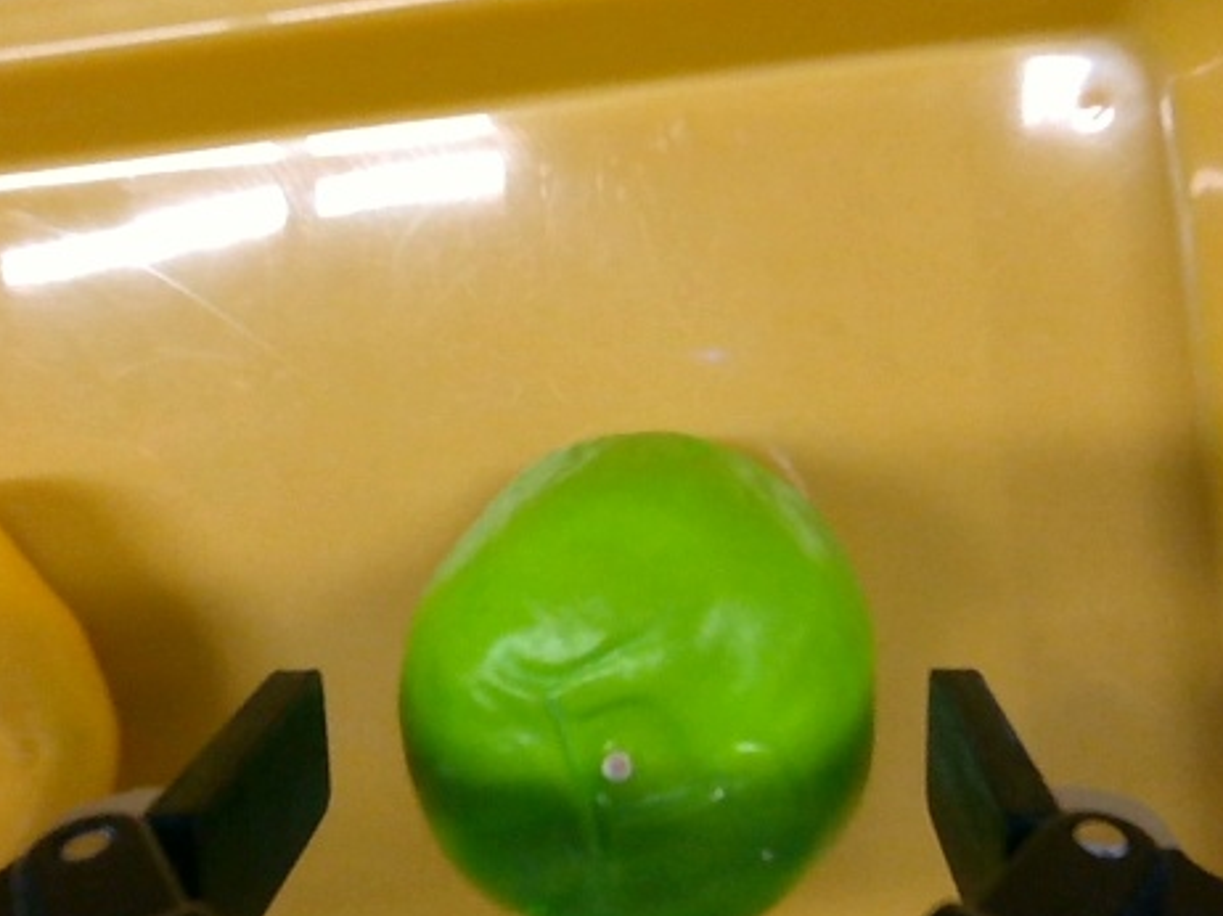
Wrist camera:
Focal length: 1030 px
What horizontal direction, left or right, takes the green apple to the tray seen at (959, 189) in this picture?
Right
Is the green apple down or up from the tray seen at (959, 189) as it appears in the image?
Down
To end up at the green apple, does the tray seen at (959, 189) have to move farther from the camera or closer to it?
Closer
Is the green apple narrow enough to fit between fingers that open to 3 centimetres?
No
